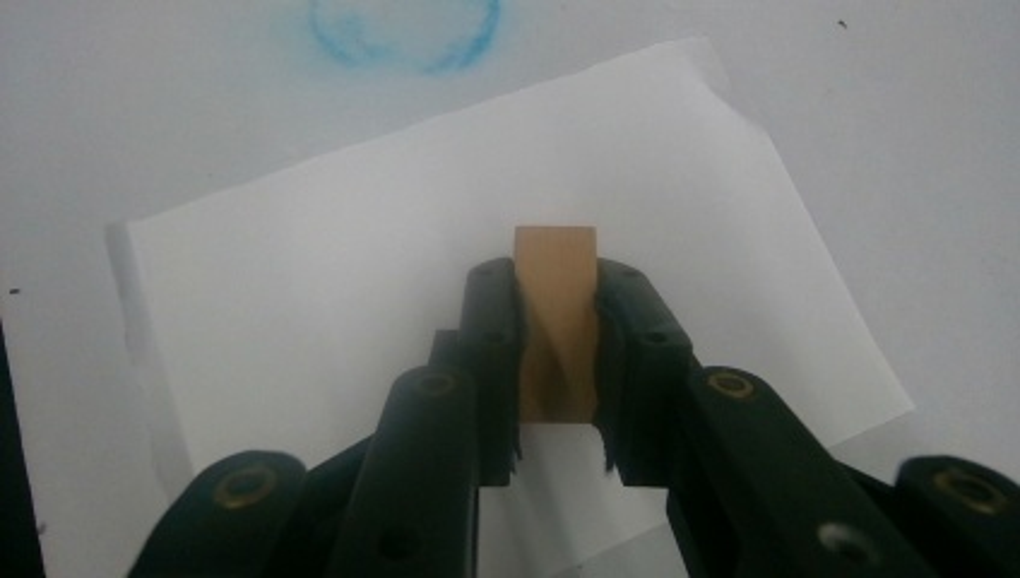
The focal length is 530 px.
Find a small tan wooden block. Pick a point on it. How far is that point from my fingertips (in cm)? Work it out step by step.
Where the fingertips would meet: pixel (550, 319), depth ≈ 11.2 cm
Small tan wooden block: pixel (554, 316), depth ≈ 9.1 cm
Forward = object depth - fingertip depth = 9.1 - 11.2 = -2.1 cm
Right of the fingertips ≈ -0.1 cm
Down from the fingertips ≈ -0.2 cm
Total distance = sqrt(forward^2 + right^2 + down^2) = sqrt((-2.1)^2 + (-0.1)^2 + (-0.2)^2) = 2.1 cm
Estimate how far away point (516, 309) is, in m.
0.09
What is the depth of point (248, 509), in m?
0.06
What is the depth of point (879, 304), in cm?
12.0
